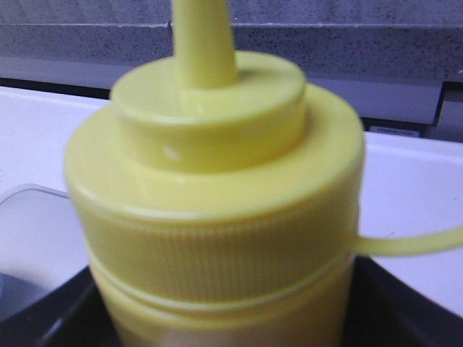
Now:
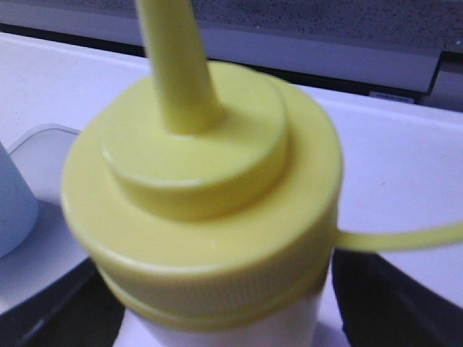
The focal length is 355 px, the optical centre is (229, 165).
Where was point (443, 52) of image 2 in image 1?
[445, 82]
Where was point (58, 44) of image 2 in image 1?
[49, 94]
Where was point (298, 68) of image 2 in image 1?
hidden
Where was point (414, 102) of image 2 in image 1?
[420, 135]
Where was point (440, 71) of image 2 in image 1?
[445, 102]
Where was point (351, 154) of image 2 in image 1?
hidden
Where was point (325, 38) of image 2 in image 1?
[315, 75]
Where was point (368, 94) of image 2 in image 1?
[369, 129]
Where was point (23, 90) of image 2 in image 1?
[11, 145]
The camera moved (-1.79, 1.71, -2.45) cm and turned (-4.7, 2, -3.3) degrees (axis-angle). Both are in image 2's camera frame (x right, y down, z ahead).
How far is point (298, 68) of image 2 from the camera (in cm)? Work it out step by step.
In image 1: hidden, so can't triangulate
Depth ~ 36.3 cm
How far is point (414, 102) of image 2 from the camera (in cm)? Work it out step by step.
In image 1: (420, 135)
Lens distortion: small
With the camera's turn undone = (420, 135) rotated by (4.7, -2, 3.3) degrees = (408, 117)
Disparity in y = 117 - 102 = 15 px
Pixels from centre = 117 - 165 = -48 px
Depth = (focal length * move down - pixels from centre * move ahead) / disparity = (355 * 1.71 - (-48) * (-2.45)) / 15 = (607.05 - 117.6) / 15 = 489.45 / 15 = 32.6 cm
